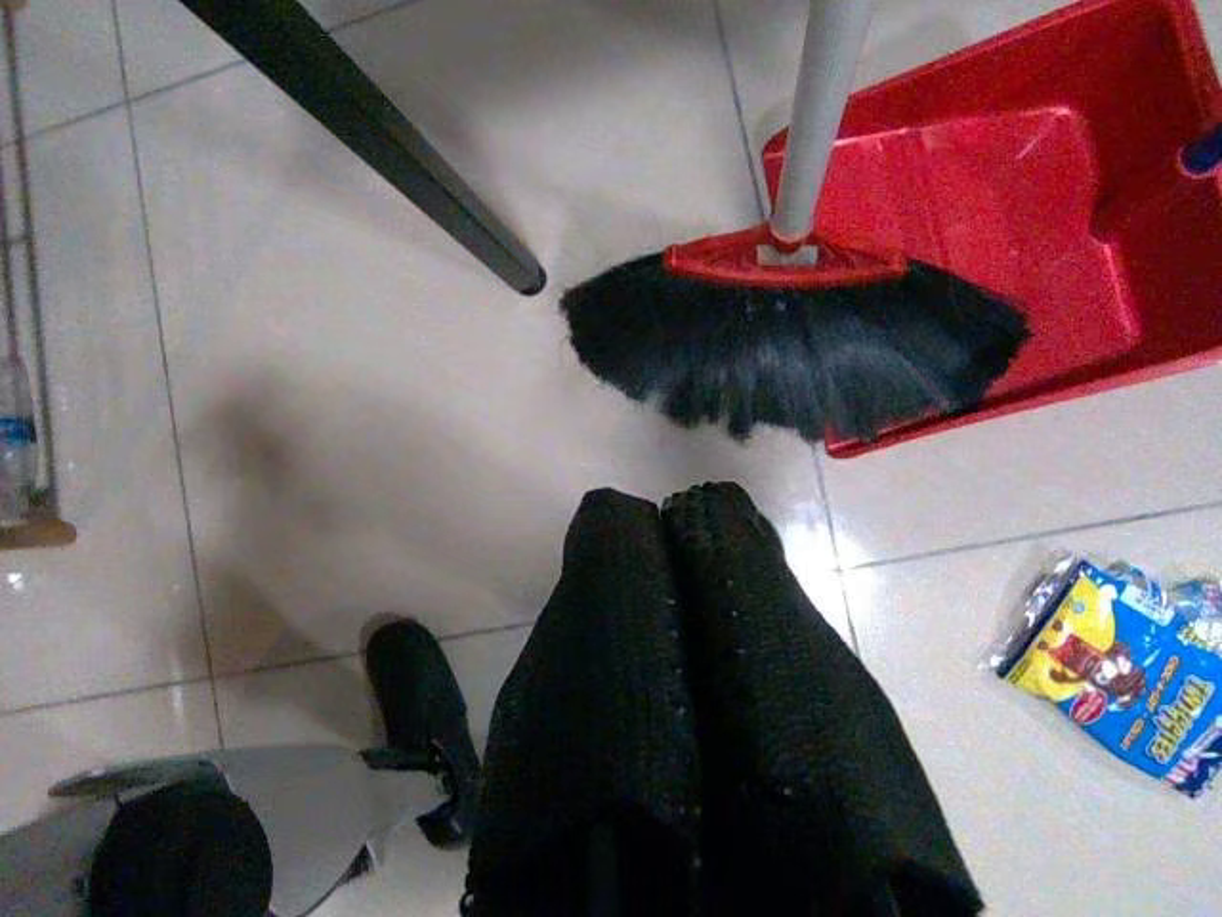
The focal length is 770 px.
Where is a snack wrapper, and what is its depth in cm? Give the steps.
Position in the image: (1129, 669)
Edges: (1086, 732), (1177, 580)
Span in pixels = √((1177 − 1086)² + (732 − 580)²) = 177 px
True span ≈ 12.7 cm
Distance from the camera = focal length × true span / span in pixels = 770 × 12.7 / 177 = 55.2 cm
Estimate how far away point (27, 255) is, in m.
0.732
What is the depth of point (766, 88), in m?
0.597
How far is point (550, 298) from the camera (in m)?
0.631
